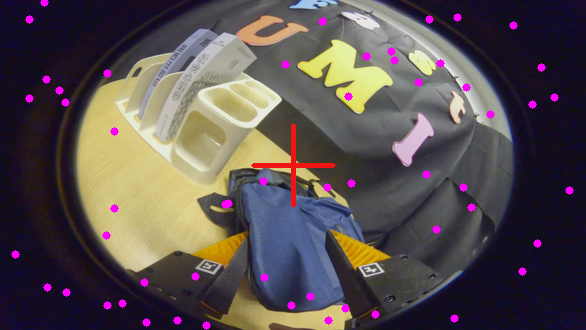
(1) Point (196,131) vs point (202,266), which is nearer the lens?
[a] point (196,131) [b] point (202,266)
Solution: [b] point (202,266)
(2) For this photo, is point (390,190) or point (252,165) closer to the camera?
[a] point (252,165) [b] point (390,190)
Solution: [a] point (252,165)
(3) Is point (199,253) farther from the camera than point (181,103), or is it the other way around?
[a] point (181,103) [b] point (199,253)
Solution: [a] point (181,103)
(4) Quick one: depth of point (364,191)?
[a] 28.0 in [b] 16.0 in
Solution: [a] 28.0 in
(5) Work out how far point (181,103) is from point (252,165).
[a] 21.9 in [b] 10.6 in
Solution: [b] 10.6 in
